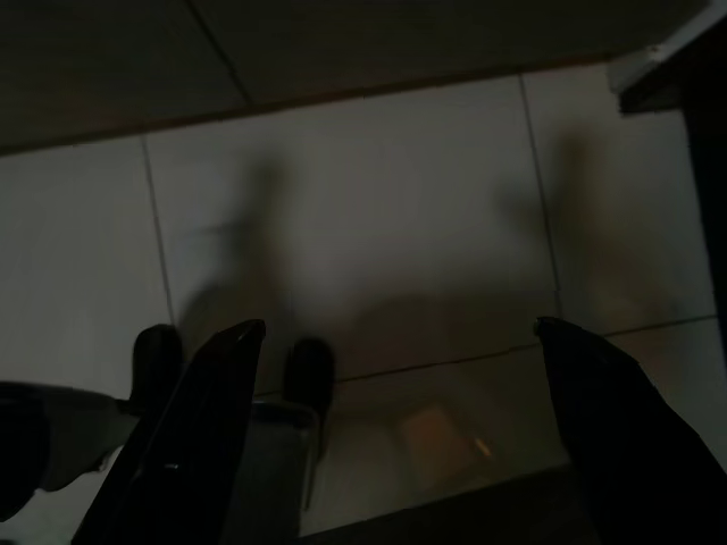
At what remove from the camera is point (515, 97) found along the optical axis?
67.7 cm

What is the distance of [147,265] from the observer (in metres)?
0.660

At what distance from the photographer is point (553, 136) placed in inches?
26.69

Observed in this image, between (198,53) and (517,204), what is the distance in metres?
0.464

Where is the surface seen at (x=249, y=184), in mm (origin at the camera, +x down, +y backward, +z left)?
(-112, -662, 165)

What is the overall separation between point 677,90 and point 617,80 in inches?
3.11

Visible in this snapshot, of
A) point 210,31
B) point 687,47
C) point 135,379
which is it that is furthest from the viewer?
point 135,379

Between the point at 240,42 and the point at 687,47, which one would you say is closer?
the point at 240,42

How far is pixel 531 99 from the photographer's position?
0.678 m

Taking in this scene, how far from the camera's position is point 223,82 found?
0.552m

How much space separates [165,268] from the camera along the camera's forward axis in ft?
2.167

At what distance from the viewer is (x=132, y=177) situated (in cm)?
65.5

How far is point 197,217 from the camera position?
66.0cm

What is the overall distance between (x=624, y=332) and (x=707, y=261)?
0.167 m

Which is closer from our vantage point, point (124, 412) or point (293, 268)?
point (124, 412)

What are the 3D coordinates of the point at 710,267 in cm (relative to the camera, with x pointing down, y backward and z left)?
(0.8, -68.7, -52.2)

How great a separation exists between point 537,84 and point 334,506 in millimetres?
686

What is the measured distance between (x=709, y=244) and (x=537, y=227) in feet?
0.840

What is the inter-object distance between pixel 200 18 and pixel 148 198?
1.024 ft

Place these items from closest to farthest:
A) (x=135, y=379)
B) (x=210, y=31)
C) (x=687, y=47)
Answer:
1. (x=210, y=31)
2. (x=687, y=47)
3. (x=135, y=379)

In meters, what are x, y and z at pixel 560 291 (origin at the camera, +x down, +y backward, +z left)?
(0.043, -0.678, -0.292)

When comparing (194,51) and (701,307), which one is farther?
(701,307)

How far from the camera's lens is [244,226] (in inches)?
26.10
